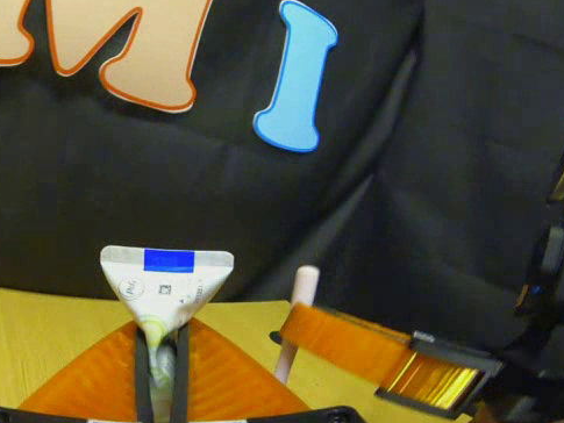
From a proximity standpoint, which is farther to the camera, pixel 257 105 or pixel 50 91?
pixel 257 105

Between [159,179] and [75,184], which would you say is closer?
[75,184]

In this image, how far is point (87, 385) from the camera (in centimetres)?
8.4

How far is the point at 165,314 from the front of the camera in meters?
0.120

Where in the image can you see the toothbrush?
(306, 287)

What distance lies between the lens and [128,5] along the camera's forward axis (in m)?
0.359

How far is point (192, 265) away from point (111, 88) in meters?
0.363

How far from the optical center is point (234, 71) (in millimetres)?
509

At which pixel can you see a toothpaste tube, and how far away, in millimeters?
(165, 281), 125 millimeters

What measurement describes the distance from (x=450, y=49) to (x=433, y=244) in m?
0.574

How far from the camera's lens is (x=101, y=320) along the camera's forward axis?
0.455 m

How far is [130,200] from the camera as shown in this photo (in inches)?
18.52

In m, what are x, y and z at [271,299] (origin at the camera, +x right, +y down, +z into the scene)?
(-0.014, 0.215, 0.793)

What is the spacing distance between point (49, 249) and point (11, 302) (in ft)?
0.332

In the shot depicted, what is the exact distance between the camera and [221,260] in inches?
5.35

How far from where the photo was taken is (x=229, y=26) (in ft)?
1.559

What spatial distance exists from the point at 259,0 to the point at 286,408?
591 mm

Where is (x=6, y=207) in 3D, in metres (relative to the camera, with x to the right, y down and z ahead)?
(-0.323, 0.004, 0.355)

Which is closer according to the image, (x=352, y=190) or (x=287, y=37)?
(x=287, y=37)
